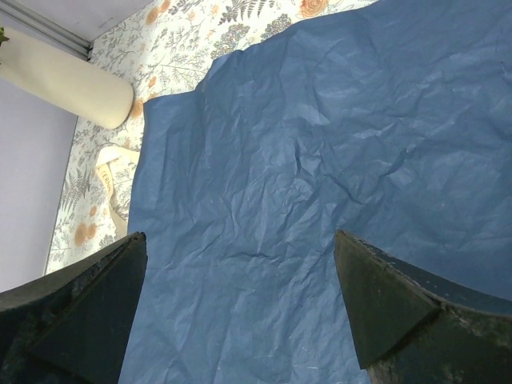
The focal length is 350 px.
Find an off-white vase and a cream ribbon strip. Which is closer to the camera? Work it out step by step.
Off-white vase: pixel (48, 72), depth ≈ 53.1 cm
Cream ribbon strip: pixel (114, 152), depth ≈ 62.2 cm
Comparison: 53.1 < 62.2
Closer: off-white vase
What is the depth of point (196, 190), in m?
0.465
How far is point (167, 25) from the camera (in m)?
0.636
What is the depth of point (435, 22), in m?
0.324
